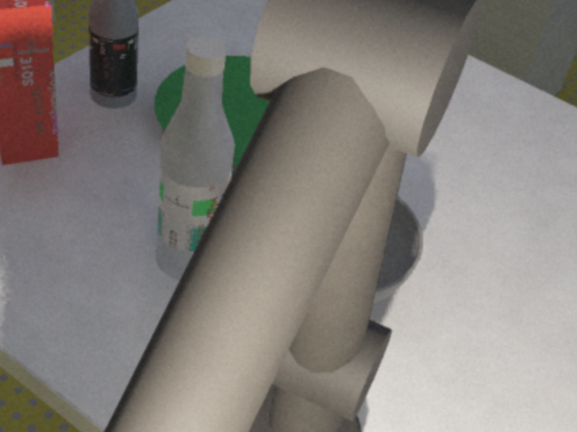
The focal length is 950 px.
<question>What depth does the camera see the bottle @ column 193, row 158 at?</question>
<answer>75.2 cm</answer>
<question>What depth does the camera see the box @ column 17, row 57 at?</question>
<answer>84.9 cm</answer>
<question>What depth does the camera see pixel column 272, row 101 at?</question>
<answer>39.2 cm</answer>
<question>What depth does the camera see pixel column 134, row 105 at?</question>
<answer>102.3 cm</answer>
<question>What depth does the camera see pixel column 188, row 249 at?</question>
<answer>82.0 cm</answer>
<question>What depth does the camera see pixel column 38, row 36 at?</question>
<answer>84.3 cm</answer>
